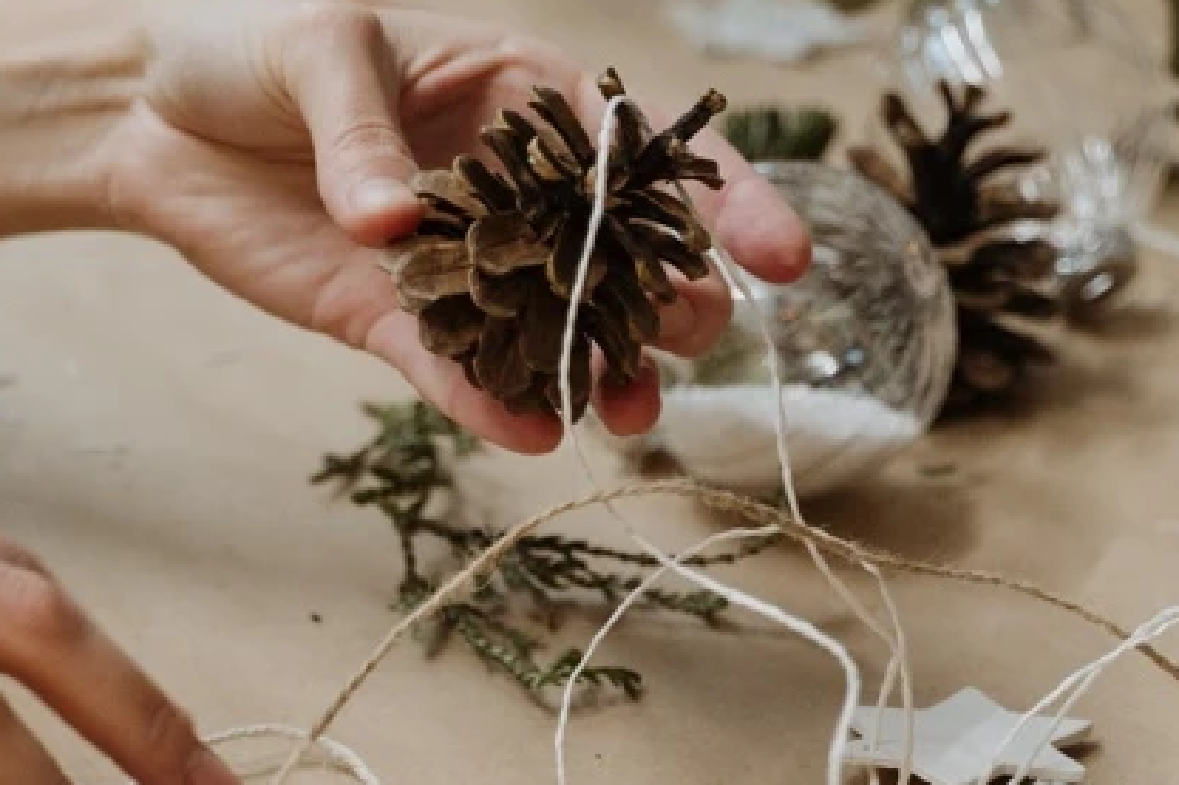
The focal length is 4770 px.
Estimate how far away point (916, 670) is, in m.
1.018
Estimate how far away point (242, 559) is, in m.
1.064
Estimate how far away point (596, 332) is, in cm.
94.7
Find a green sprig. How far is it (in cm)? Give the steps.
Location: (514, 579)
Endpoints: (344, 452), (644, 684)
Apparent size = √((644 − 344)² + (684 − 452)²) = 379 px
True size ≈ 8.4 cm
Depth = focal length × true size ÷ apparent size = 4770 × 8.4 ÷ 379 = 105.7 cm
